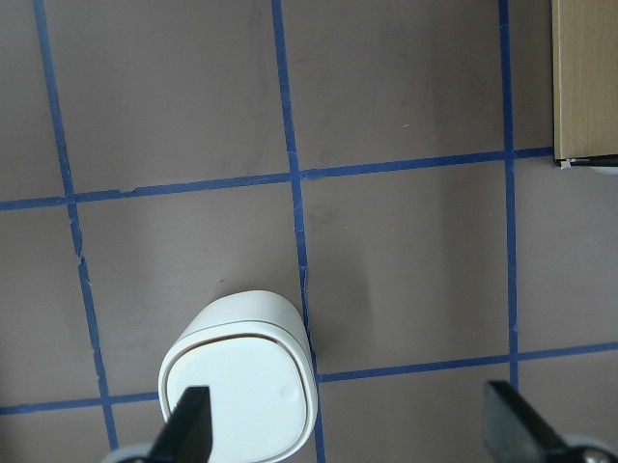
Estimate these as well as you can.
How far from the spot at [538, 337] is the spot at [98, 174], in cm? Leave out the unit.
53.1

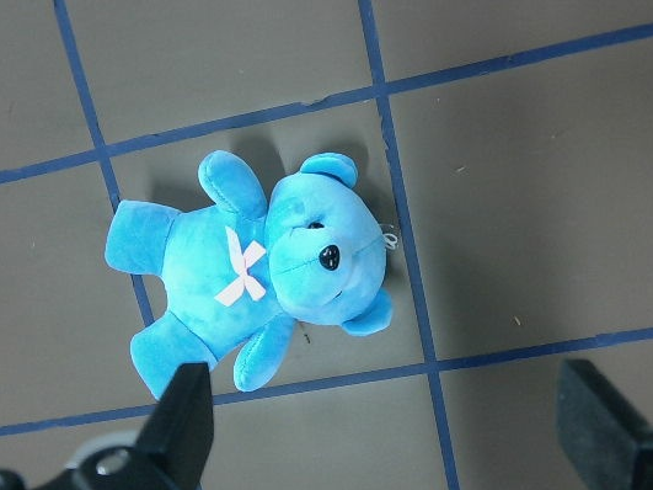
How far from the spot at [108, 436] is the spot at [42, 260], in cm? Leave out the unit.
16.9

